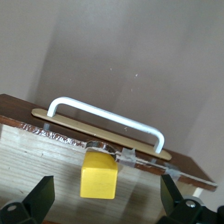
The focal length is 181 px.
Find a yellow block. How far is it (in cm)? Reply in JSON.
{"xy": [99, 176], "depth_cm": 23.9}
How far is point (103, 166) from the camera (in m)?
0.244
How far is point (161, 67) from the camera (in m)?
0.379
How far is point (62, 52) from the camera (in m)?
0.359
